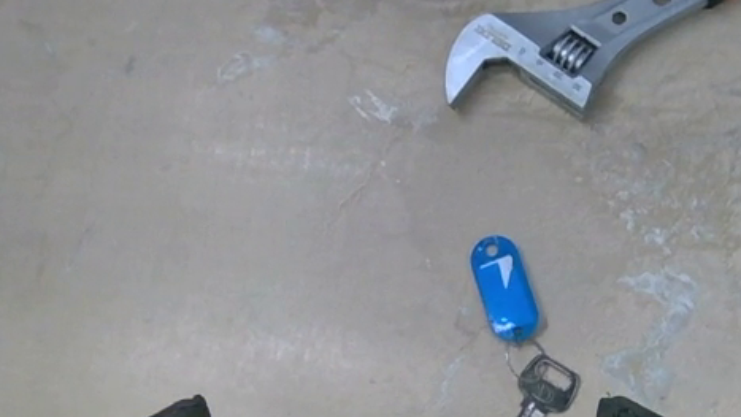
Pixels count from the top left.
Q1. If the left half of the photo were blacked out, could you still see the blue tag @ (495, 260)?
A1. yes

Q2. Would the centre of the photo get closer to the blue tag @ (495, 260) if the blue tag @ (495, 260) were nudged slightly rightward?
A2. no

